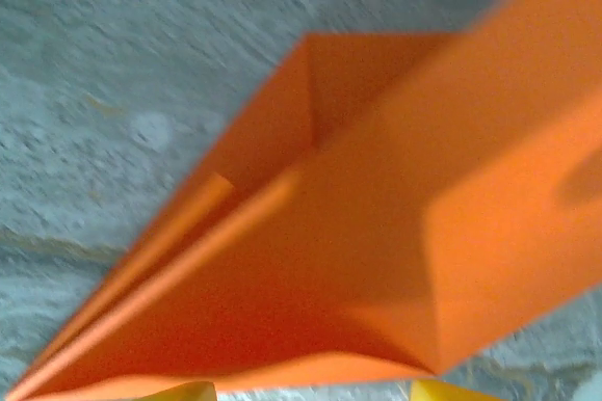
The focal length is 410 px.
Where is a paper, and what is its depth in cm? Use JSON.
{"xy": [384, 228], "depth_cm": 11.8}
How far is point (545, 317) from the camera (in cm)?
14.1
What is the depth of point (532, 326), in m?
0.142
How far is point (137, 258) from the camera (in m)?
0.118
